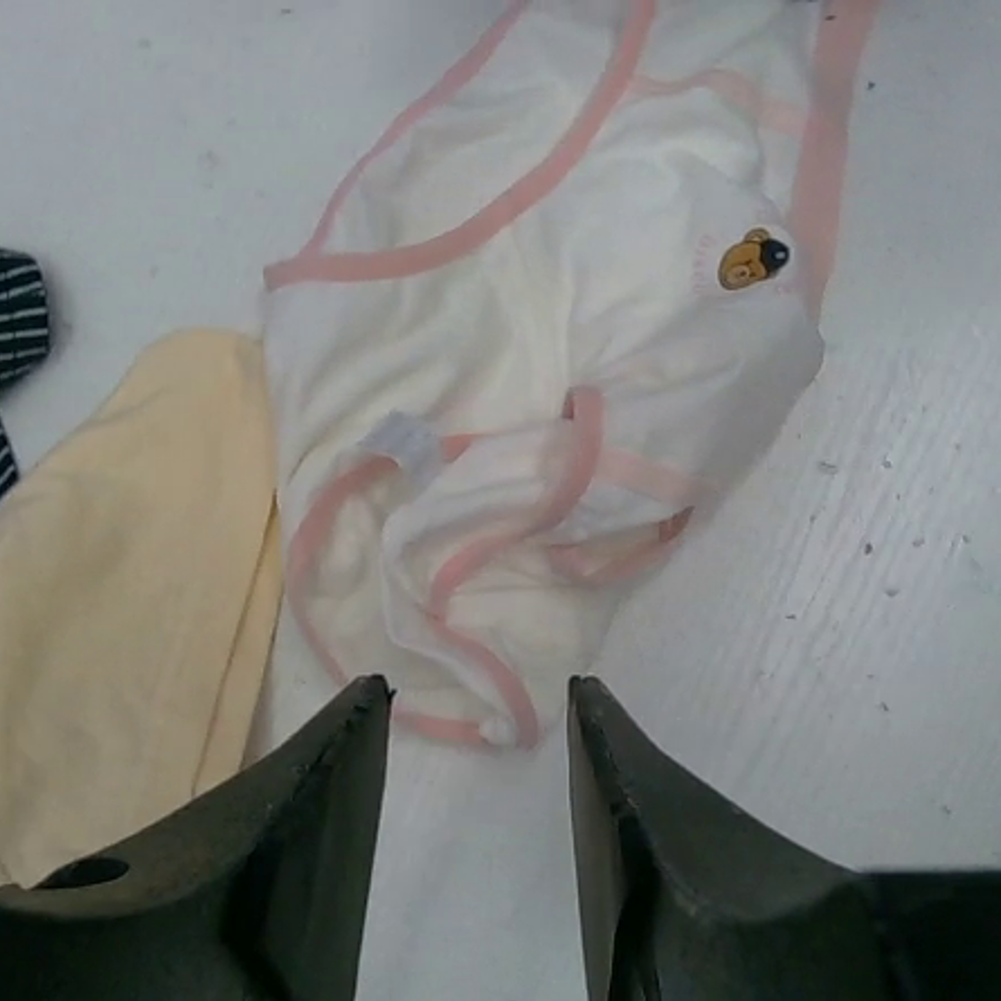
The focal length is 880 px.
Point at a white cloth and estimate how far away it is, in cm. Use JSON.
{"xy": [552, 271], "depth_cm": 28.7}
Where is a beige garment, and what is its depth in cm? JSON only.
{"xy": [77, 696], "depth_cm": 25.8}
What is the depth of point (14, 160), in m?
0.291
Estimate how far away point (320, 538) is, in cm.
27.8
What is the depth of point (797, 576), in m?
0.275
